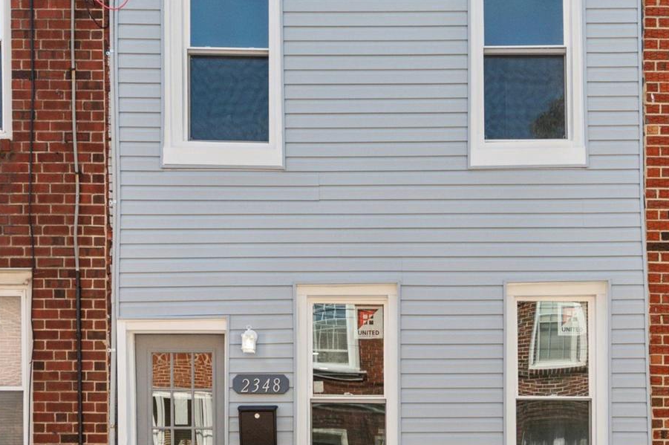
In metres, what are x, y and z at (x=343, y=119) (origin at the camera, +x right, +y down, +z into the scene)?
(0.08, -0.85, 7.75)

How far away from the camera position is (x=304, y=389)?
7.68 meters

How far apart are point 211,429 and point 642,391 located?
11.6ft

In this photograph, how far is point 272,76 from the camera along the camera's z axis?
783cm

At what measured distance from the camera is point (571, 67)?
776 cm

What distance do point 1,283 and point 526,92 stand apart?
4.69 m

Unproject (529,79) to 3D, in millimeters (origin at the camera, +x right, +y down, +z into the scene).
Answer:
(1645, -1208, 7813)

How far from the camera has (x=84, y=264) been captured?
784 centimetres

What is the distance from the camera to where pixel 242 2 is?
315 inches

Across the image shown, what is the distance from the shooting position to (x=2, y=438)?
26.3 feet

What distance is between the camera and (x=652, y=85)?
301 inches

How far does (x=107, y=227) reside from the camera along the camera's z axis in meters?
7.85

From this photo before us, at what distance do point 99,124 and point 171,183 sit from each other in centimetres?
80

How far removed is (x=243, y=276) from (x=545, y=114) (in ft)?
9.40

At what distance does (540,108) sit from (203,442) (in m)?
3.96

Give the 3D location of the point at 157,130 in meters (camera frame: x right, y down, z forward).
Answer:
(-1.45, -0.76, 7.82)

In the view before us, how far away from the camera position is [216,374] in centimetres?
782

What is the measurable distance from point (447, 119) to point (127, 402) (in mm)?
3513
